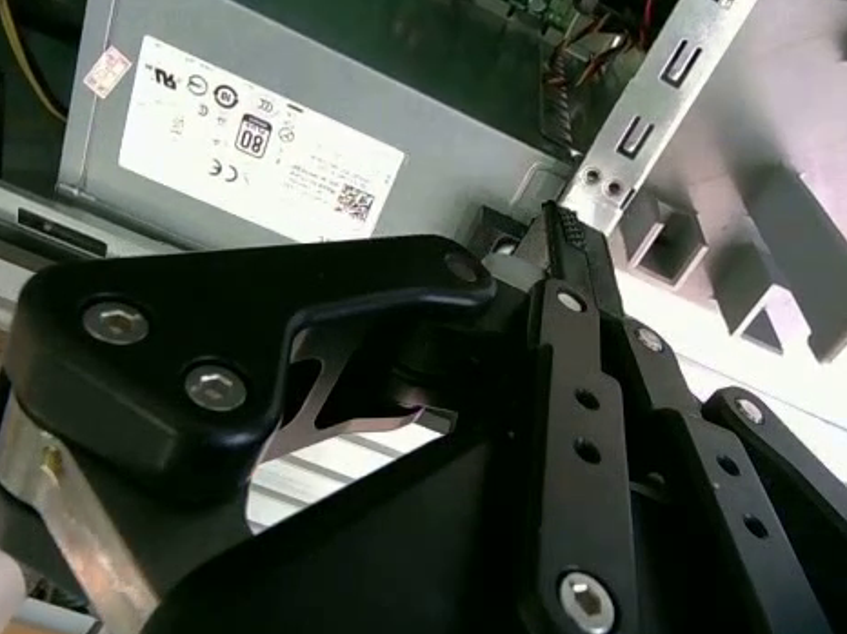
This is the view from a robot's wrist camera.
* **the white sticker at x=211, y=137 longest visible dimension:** 7.6 cm
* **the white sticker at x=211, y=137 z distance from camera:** 21.0 cm
